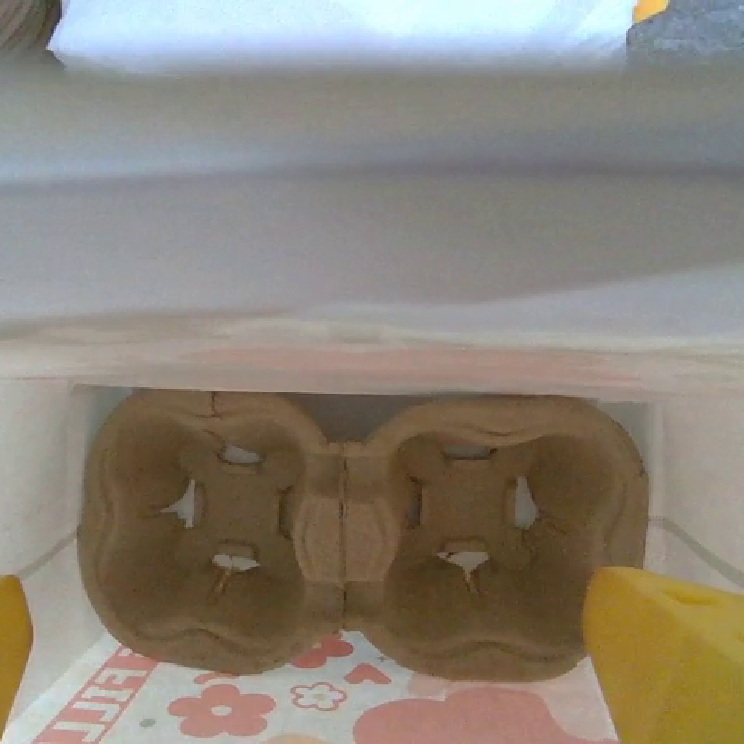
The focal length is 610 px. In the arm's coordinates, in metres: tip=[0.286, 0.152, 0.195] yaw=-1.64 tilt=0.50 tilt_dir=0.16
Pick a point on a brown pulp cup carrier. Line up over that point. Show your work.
Brown pulp cup carrier: at (318, 535)
Going straight down, the gripper lands at: (350, 487)
Gap right in the picture ≈ -0.012 m
Gap up in the picture ≈ -0.018 m
Picture right, in the arm's axes = (cos(yaw), sin(yaw)) = (cos(-1.64), sin(-1.64)) = (-0.069, -0.998)
Picture up, in the arm's axes = (-sin(yaw), cos(yaw)) = (0.998, -0.069)
Move = gap right × picture right + gap up × picture up = -0.012 × (-0.069, -0.998) + (-0.018) × (0.998, -0.069) = (-0.017, 0.013) m
Goal = tip + move = (0.286, 0.152) + (-0.017, 0.013) = (0.269, 0.165) m
Distance to move = √((-0.017)² + 0.013²) = 0.021 m
Already lined up (within 0.02 m)? 0.021 ≥ 0.02, so no
